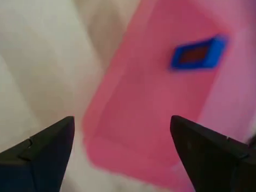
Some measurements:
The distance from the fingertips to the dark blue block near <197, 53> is 14.7 centimeters.
